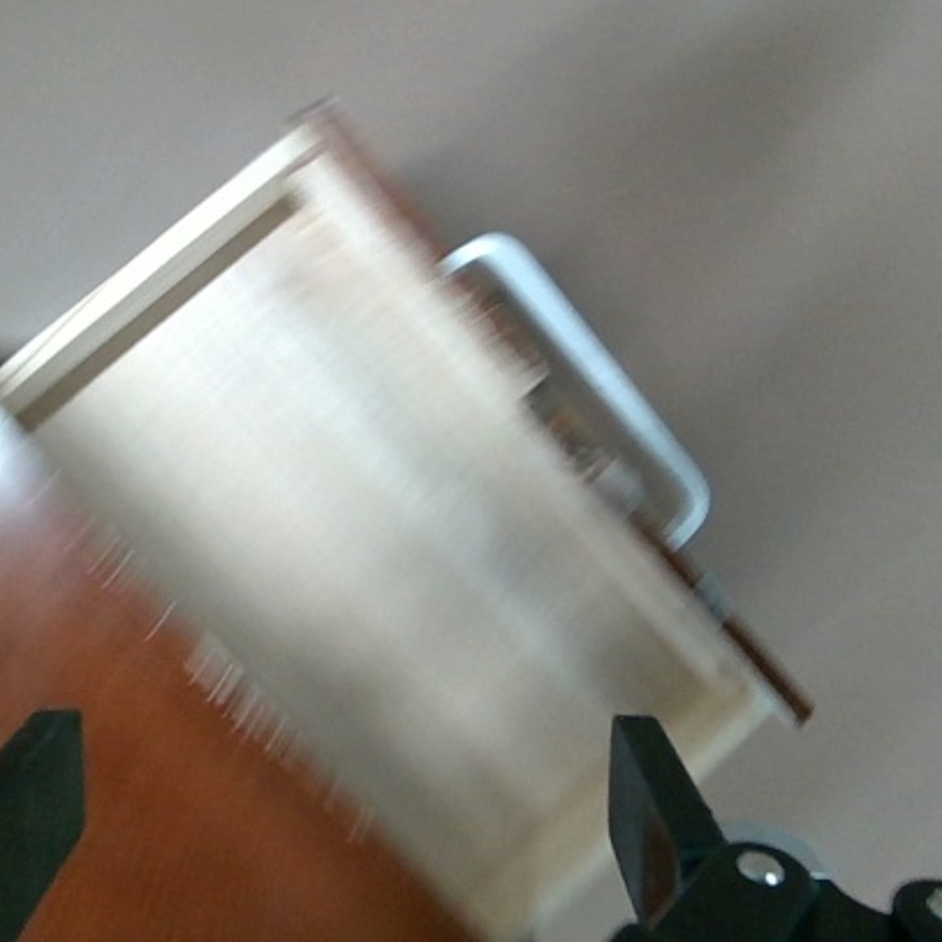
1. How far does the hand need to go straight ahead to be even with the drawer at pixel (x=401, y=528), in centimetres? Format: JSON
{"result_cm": 25.1}
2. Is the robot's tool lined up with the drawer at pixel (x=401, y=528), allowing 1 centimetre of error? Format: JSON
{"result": false}
